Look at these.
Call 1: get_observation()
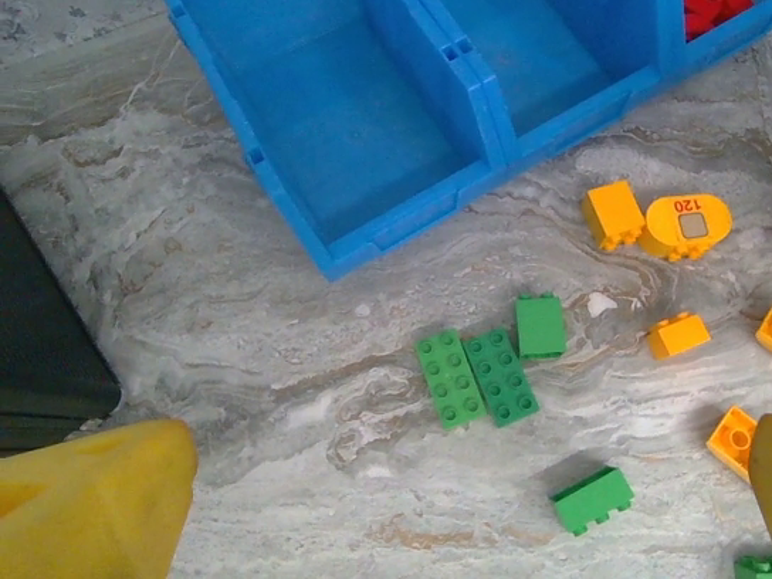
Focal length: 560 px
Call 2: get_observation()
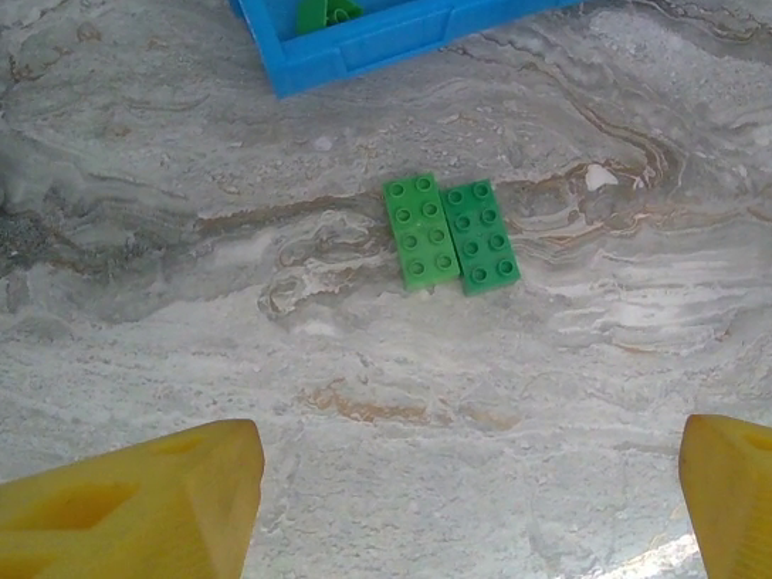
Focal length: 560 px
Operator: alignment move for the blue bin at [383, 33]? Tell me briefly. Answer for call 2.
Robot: 0.049 metres left and 0.041 metres up, then it's aligned.
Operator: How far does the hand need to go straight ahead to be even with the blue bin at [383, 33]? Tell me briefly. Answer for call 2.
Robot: About 0.268 metres.
